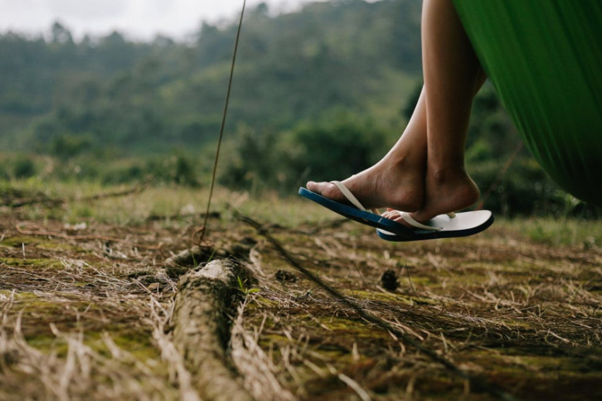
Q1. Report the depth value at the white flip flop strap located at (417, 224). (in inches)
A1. 43.9 in

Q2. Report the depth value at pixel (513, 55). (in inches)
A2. 34.9 in

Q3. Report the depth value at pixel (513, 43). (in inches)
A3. 34.6 in

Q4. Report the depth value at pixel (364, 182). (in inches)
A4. 44.9 in

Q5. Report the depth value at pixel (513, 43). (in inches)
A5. 34.6 in

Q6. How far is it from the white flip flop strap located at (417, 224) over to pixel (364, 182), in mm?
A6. 137 mm

